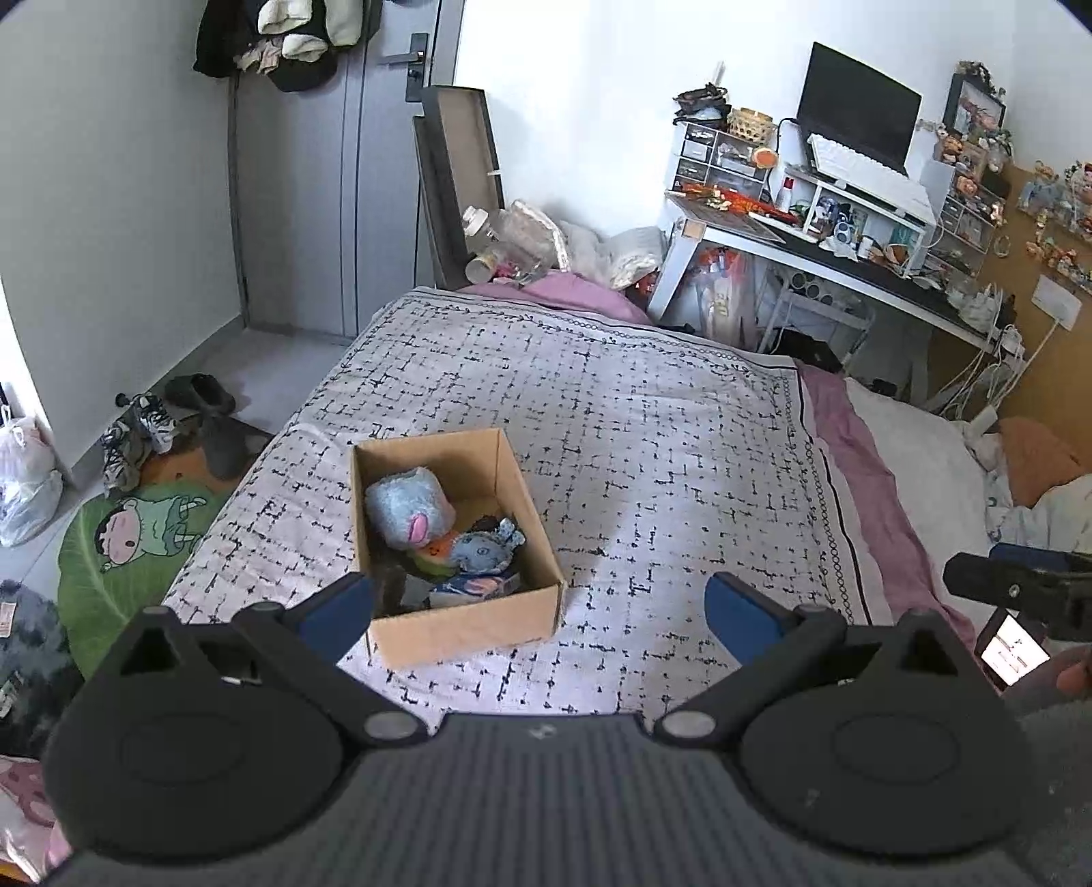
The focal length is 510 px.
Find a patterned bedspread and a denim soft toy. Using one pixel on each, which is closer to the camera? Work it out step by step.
Patterned bedspread: at (673, 460), depth ≈ 64.7 cm
Denim soft toy: at (411, 512), depth ≈ 43.6 cm
Compare the depths: 43.6 < 64.7
Answer: denim soft toy
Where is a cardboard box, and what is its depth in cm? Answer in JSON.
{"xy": [476, 466], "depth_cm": 53.6}
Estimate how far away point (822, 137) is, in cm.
88.8
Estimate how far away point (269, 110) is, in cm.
115.2
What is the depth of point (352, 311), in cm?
158.1
